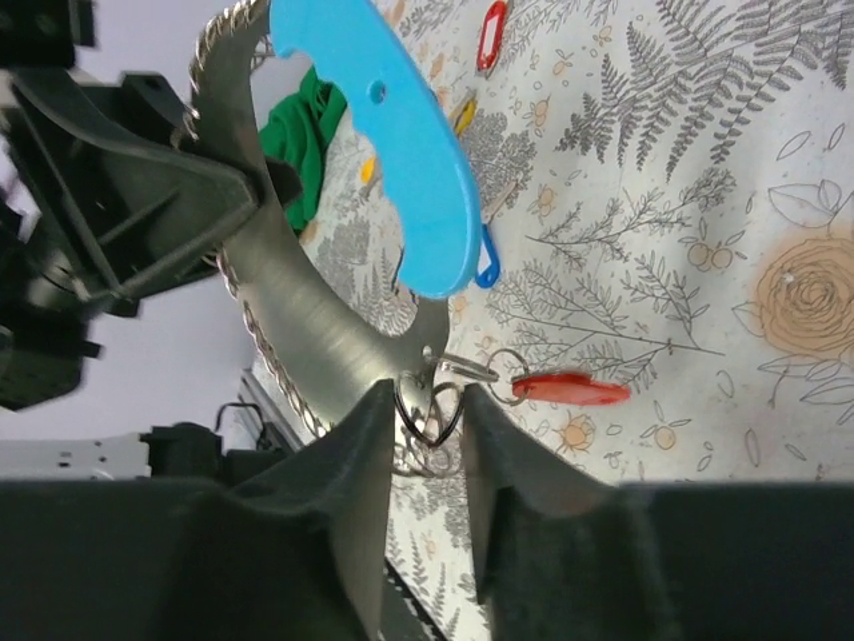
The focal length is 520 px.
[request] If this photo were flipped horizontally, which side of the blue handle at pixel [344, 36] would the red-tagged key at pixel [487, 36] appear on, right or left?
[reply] left
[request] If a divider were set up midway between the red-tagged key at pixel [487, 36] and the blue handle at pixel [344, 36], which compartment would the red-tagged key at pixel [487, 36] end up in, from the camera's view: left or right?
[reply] right
